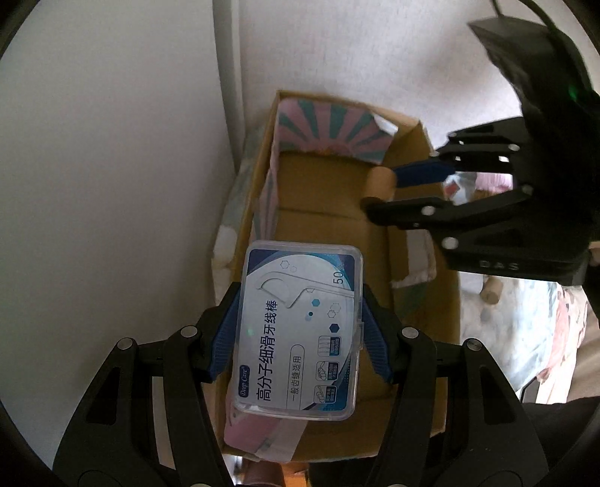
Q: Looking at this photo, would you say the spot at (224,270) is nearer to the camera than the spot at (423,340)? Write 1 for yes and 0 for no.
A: 0
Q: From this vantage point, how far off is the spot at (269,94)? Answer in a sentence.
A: That's 0.218 m.
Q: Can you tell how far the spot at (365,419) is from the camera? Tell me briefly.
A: Approximately 0.181 m.
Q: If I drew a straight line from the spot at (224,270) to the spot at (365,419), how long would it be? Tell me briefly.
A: About 0.213 m.
